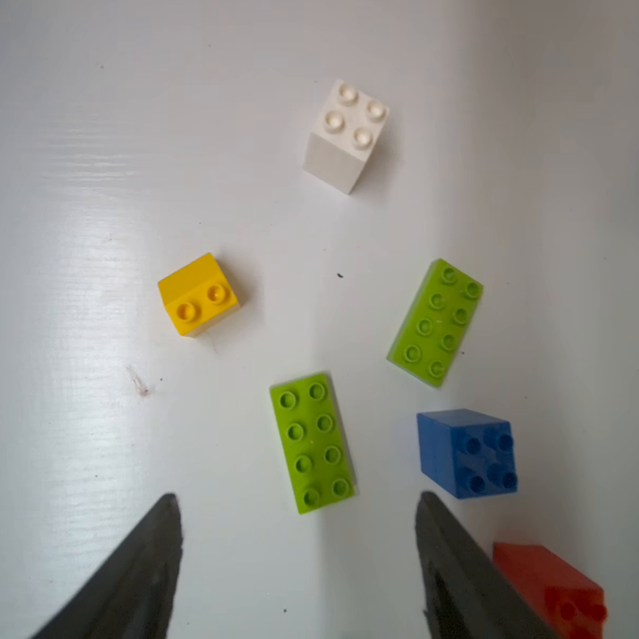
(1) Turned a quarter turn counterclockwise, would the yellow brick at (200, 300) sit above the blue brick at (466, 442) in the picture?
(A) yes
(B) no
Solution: B
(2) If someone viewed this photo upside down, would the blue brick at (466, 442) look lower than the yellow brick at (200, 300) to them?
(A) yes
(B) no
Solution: B
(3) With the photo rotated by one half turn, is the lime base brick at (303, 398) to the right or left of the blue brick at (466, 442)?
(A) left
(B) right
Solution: B
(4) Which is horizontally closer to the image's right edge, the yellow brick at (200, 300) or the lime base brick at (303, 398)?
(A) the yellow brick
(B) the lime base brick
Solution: B
